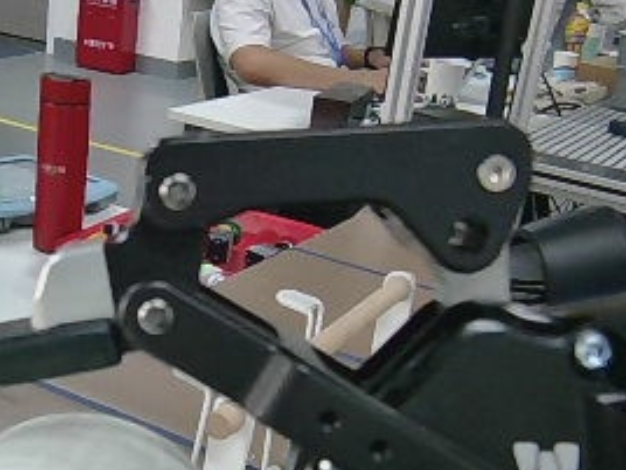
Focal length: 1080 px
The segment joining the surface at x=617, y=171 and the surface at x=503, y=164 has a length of 1731 millimeters.
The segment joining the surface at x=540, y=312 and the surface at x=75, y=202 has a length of 1226 millimeters.
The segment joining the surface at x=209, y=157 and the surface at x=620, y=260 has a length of 106 millimeters.
